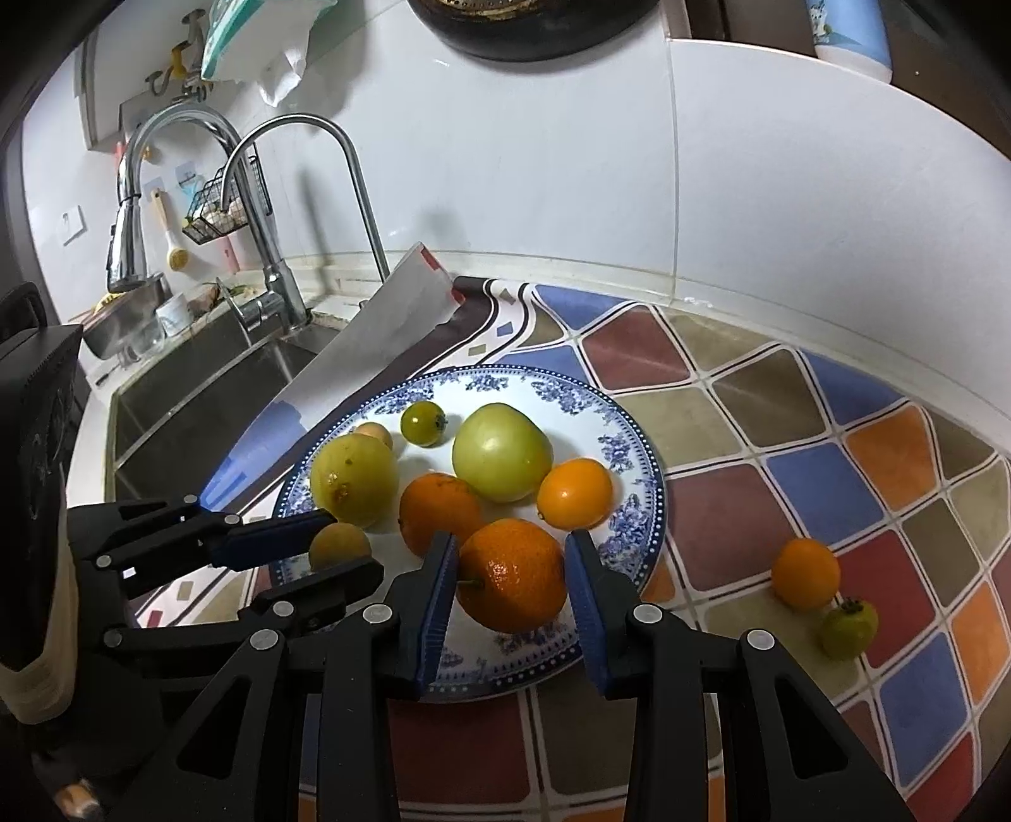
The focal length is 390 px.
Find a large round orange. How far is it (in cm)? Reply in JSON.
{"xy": [436, 501], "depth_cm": 16.4}
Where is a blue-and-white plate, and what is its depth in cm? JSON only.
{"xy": [581, 420], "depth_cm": 23.3}
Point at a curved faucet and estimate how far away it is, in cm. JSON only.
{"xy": [324, 124], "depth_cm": 20.7}
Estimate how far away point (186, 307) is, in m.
0.688
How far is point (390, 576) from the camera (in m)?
0.177
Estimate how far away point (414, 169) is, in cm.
32.5
